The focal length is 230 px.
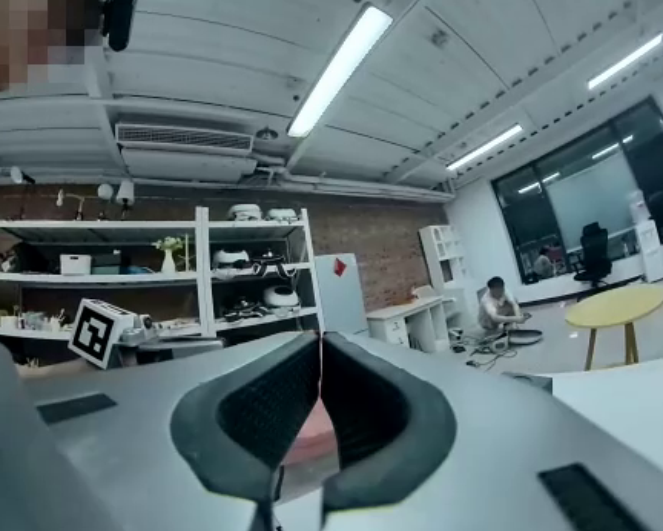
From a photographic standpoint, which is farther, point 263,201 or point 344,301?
point 263,201

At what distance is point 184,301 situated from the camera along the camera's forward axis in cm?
220.4

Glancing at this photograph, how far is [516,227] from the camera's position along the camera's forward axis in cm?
408.5

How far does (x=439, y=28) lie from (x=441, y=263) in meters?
3.87

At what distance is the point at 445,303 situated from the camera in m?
3.85

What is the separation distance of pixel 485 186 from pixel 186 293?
5610 millimetres

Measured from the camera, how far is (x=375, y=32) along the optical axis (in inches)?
36.86

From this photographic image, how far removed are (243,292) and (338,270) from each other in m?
1.09

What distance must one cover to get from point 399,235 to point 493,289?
179.3 centimetres

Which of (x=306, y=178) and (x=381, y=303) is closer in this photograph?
(x=306, y=178)

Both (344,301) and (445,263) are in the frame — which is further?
(445,263)

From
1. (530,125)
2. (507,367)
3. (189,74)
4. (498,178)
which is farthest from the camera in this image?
(498,178)

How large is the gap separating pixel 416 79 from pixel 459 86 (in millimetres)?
598

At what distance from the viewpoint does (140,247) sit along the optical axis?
202.8cm

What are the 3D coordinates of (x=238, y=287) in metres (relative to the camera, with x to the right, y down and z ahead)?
(-1.036, 0.271, 2.524)

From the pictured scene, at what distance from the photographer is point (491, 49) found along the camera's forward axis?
1.37 metres

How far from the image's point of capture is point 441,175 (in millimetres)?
4321

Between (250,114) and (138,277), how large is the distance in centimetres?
179.1

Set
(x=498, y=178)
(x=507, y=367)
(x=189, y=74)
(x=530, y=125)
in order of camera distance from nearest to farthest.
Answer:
(x=189, y=74) → (x=507, y=367) → (x=530, y=125) → (x=498, y=178)

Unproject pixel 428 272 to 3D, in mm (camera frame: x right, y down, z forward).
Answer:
(1834, 167, 4264)

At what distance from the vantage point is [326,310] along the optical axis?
2353mm

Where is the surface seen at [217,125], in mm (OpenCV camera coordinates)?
(-1194, -1415, 1950)

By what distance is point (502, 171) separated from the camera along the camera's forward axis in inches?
155.03
